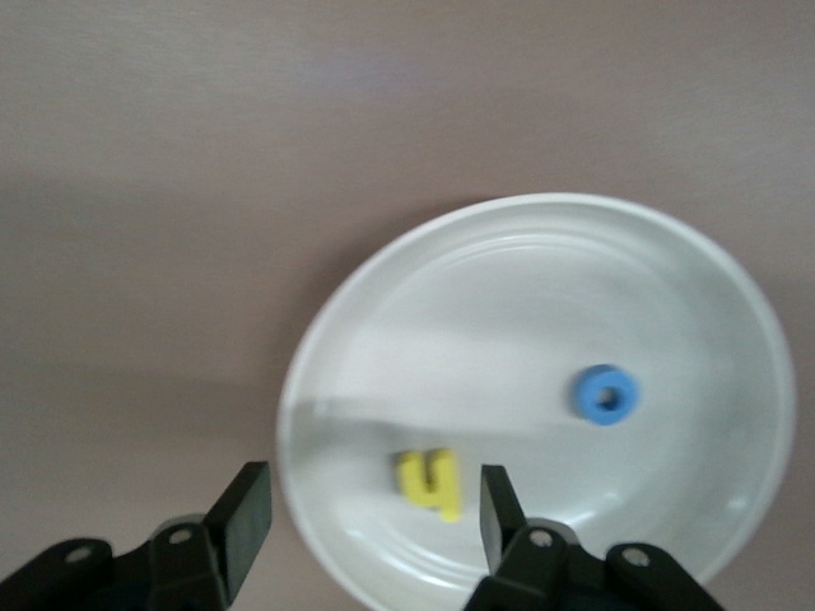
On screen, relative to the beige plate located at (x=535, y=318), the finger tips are lower.
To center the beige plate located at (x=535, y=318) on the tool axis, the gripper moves 6.2 centimetres right and 5.0 centimetres up.
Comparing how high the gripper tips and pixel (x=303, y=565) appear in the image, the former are higher.
